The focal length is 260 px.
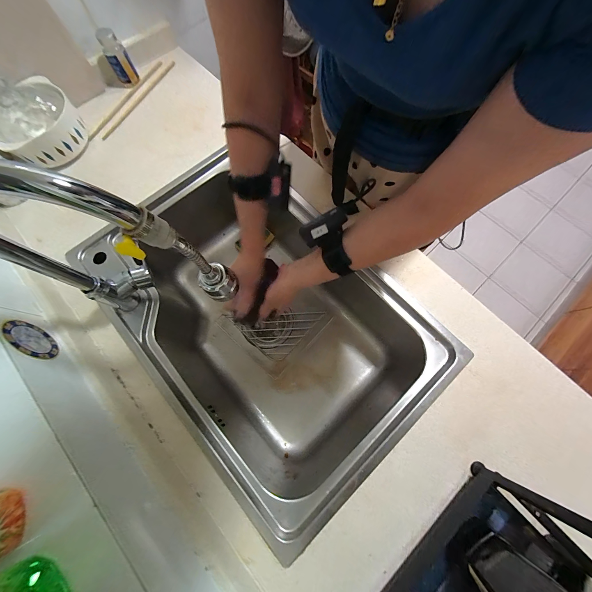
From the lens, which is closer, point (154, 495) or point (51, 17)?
point (154, 495)

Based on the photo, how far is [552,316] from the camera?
118.8cm

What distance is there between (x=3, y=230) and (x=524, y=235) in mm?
2006

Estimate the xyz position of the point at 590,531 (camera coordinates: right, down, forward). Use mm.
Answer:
(297, 238, 259)

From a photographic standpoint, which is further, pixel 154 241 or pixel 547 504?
pixel 547 504

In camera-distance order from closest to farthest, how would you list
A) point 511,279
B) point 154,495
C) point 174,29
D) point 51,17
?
1. point 154,495
2. point 51,17
3. point 174,29
4. point 511,279

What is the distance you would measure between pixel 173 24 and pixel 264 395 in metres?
0.98

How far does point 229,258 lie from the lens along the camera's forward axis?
74.6 centimetres

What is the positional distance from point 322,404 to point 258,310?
0.995ft

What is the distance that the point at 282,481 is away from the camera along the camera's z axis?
0.48 metres

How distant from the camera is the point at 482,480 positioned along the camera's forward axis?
38.5cm

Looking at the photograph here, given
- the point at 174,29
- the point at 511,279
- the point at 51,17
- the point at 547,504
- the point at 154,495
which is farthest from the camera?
the point at 511,279

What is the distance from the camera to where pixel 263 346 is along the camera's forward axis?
0.67 meters

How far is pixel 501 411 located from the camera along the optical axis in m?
0.44

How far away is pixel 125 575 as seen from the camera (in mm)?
271

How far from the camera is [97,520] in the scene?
0.949 feet

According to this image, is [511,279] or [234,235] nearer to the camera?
[234,235]

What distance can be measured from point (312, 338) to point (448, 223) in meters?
0.43

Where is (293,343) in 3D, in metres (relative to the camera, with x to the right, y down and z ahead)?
(-0.007, 0.123, 0.670)

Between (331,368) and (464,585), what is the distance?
15.34 inches

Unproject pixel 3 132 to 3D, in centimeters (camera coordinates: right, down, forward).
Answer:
(-58.2, -32.6, 51.0)

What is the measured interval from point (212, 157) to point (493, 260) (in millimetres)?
1429

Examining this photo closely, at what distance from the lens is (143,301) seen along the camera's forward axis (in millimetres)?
497
